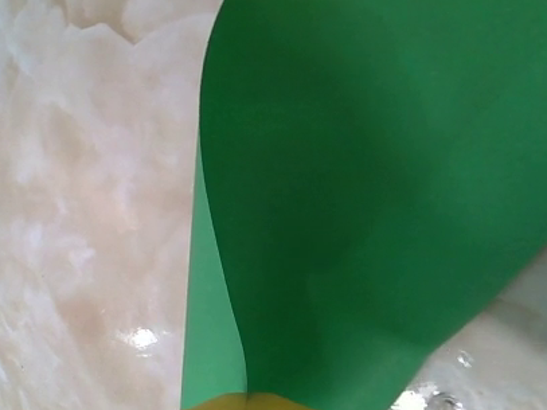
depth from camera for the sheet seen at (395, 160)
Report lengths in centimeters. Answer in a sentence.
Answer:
In camera coordinates, the sheet seen at (395, 160) has a depth of 12.0 cm.
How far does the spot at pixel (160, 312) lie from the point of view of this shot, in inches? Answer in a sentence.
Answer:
The z-distance from the camera to the spot at pixel (160, 312) is 6.7 in.
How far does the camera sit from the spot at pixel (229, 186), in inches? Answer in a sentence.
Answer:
The depth of the spot at pixel (229, 186) is 5.4 in.
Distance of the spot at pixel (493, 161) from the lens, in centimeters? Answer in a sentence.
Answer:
The spot at pixel (493, 161) lies at roughly 11.0 cm from the camera.
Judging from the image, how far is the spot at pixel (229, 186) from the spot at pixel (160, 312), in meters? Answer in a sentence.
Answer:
The distance of the spot at pixel (229, 186) from the spot at pixel (160, 312) is about 0.056 m.
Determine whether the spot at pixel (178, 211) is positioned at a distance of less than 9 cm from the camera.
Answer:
no
